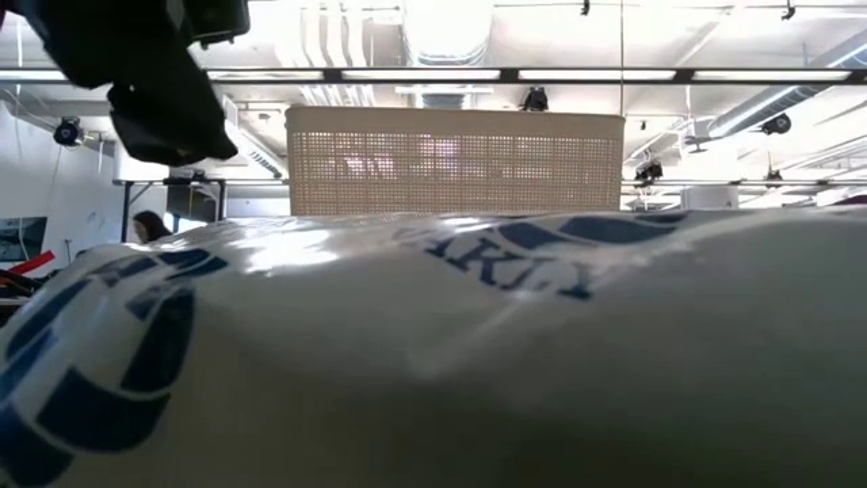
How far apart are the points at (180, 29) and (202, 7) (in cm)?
2.0
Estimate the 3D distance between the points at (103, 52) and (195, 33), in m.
0.095
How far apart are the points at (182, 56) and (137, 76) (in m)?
0.022
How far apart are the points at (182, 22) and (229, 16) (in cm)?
2.8
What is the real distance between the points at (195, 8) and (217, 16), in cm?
1.3
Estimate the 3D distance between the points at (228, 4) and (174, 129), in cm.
9.9
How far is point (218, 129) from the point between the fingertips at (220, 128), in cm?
1.7
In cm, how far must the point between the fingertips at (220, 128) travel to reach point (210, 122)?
2.3
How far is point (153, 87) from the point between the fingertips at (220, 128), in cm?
3.2
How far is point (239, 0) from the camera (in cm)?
28.0
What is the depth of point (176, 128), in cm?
23.7
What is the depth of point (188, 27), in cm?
27.9
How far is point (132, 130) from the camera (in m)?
0.253
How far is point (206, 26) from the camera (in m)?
0.283
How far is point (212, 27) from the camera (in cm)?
28.6
